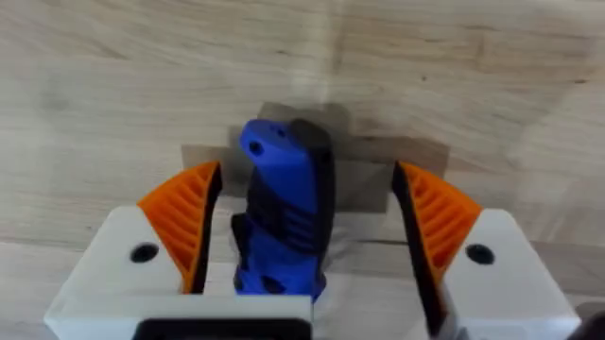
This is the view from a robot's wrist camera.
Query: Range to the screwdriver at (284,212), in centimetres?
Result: Roughly 18.8 centimetres.
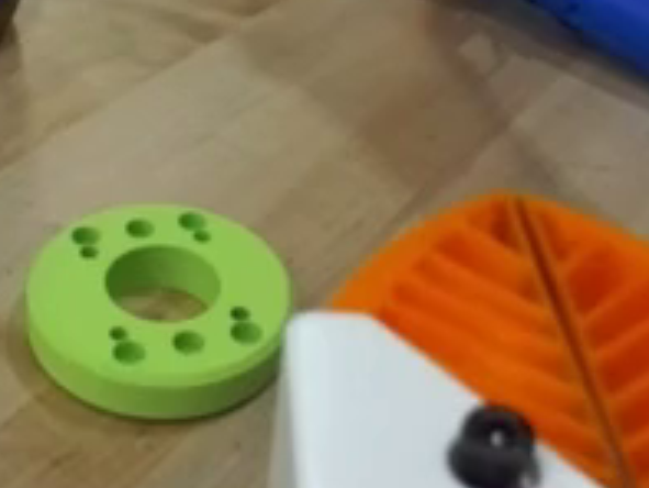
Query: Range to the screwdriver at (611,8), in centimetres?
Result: Roughly 53.5 centimetres.
